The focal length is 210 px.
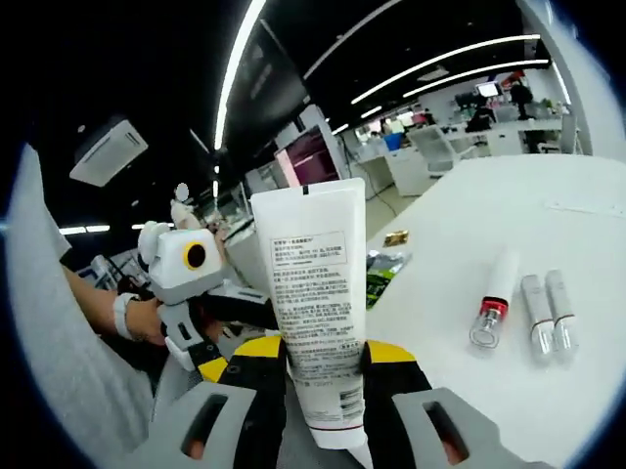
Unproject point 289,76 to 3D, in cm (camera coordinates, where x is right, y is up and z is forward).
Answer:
(-10.2, 46.6, 42.5)

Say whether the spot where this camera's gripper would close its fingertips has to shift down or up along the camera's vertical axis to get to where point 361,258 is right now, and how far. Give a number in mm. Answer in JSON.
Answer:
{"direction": "up", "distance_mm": 49}

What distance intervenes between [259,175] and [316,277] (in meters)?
5.603

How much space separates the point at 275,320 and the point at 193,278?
0.289 ft

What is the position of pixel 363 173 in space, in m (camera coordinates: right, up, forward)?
(0.677, 1.302, 3.561)

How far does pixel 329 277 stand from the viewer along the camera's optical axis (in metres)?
0.097

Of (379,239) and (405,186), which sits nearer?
(379,239)

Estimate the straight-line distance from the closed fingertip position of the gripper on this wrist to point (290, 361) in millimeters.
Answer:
42

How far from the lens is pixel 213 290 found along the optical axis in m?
0.187

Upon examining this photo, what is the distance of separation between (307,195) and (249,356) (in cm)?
7.9

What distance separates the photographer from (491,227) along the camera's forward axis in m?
0.333

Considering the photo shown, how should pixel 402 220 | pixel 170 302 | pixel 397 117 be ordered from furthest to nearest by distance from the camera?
pixel 397 117 → pixel 402 220 → pixel 170 302

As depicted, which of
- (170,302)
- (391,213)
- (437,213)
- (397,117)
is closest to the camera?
(170,302)

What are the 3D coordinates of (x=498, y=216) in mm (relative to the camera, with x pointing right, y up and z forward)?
(391, 65, 347)

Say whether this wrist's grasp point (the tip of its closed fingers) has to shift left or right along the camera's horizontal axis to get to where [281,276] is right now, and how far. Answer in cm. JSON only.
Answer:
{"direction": "left", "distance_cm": 3.3}

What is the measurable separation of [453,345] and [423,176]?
260.5cm

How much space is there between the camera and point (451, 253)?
0.340 m

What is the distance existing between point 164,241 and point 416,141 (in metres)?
2.093

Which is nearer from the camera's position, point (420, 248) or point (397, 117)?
point (420, 248)

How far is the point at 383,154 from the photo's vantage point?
2.744m

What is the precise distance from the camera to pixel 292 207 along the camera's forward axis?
9.7cm

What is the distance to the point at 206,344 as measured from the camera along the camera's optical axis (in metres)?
0.119

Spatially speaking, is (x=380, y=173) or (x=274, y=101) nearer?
(x=274, y=101)

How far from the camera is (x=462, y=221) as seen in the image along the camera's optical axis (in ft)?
1.350

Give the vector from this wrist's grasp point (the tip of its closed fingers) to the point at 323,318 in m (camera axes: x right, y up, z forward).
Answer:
(-0.013, 0.019, -0.030)

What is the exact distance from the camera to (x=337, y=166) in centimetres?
63.6

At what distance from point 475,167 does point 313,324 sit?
3.123ft
